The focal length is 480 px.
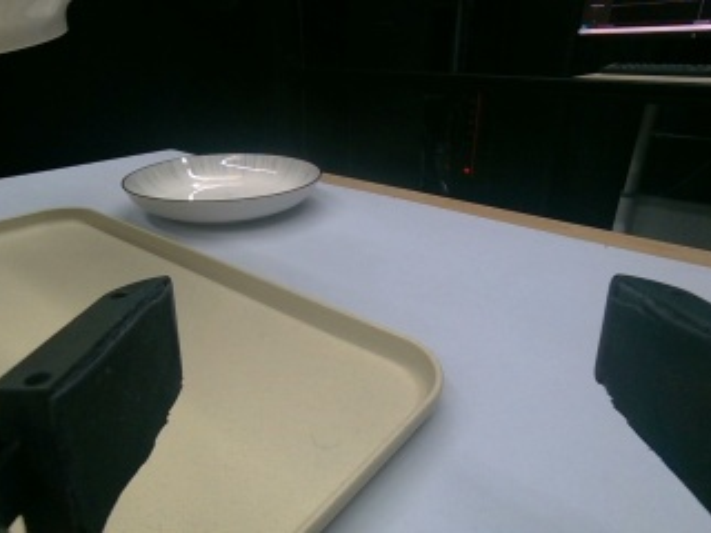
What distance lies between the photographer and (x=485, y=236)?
39.6 cm

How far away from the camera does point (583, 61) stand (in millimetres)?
1388

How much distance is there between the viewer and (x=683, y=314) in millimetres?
80

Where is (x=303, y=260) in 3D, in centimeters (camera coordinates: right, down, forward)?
(-3.7, -0.4, 34.3)

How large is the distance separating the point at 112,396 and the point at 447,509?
0.132 m

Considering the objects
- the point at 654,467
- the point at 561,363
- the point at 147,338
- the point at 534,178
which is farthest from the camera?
the point at 534,178

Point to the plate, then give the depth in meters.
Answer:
(218,185), 0.502 meters

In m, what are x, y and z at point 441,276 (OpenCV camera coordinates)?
(0.057, 0.007, 0.325)

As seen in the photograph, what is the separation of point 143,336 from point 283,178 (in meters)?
0.431

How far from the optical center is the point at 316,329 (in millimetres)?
257

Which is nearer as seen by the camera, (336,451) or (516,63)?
(336,451)

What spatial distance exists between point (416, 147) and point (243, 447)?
1.366 meters

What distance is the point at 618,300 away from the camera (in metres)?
0.091

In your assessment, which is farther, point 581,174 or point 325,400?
point 581,174

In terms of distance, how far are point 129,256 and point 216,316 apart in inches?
4.54

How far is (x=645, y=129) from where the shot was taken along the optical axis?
1.435m

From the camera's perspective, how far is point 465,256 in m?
0.357

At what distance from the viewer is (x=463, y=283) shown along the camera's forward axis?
31.7 centimetres
